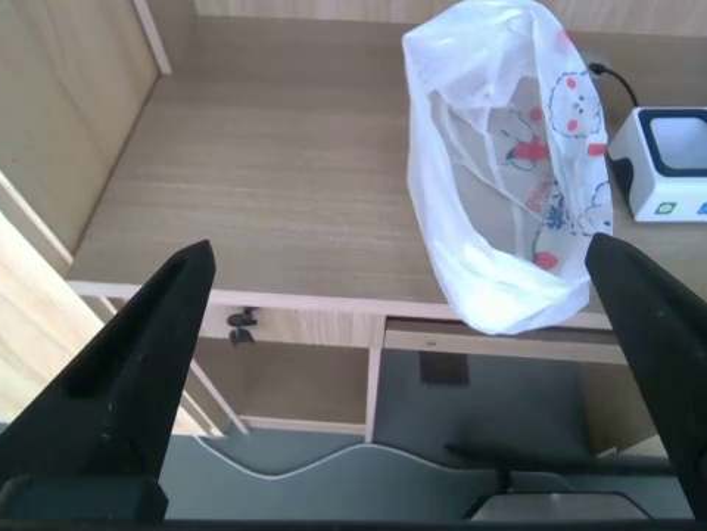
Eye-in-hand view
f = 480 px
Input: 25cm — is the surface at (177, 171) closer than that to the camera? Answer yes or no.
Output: no
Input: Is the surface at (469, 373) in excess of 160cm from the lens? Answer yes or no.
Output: no
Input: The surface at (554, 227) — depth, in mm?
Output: 512mm
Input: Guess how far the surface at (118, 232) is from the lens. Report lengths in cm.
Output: 51.5cm
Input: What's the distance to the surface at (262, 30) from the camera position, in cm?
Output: 72.8cm
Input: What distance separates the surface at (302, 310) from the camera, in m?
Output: 0.529m
